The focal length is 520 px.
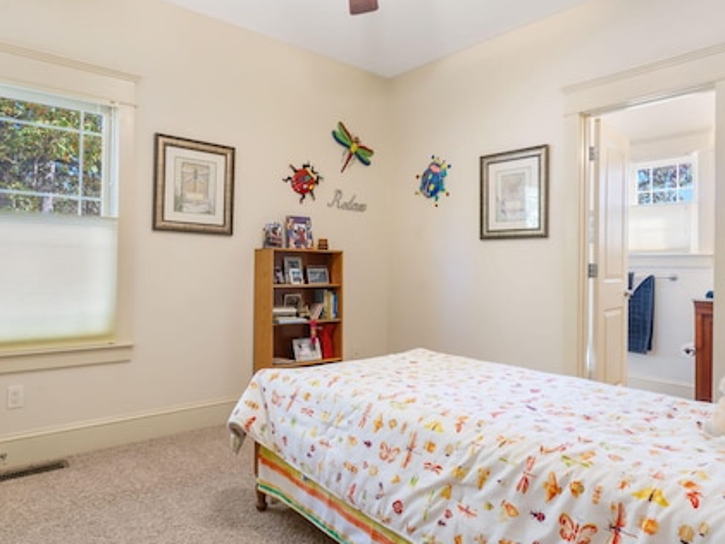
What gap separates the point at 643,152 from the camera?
4.97 meters

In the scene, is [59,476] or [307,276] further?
[307,276]

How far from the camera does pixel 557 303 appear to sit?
3330mm

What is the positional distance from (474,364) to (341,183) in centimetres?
214

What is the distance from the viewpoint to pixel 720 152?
8.61ft

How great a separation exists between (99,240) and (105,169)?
0.43m

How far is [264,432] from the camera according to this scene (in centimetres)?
219

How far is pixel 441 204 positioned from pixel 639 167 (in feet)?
7.68

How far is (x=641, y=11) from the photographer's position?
291cm

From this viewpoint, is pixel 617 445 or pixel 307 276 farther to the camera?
pixel 307 276

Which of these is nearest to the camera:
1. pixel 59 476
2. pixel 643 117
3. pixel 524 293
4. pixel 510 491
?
pixel 510 491

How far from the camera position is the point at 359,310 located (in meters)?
4.31

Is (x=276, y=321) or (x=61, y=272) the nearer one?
(x=61, y=272)

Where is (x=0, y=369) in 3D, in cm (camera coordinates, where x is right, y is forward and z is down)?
(-188, 272, 50)

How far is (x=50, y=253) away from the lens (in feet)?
9.42

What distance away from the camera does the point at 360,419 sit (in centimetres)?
179

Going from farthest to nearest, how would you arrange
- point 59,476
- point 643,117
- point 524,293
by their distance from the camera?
1. point 643,117
2. point 524,293
3. point 59,476

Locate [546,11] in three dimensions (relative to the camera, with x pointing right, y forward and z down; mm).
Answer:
(1185, 3255, -1675)

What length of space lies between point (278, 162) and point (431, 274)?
1483 millimetres

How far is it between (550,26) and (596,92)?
1.95 feet

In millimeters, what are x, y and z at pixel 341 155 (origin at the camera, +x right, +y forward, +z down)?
(-164, 4162, -945)

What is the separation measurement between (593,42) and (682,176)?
2228mm

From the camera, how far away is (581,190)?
127 inches
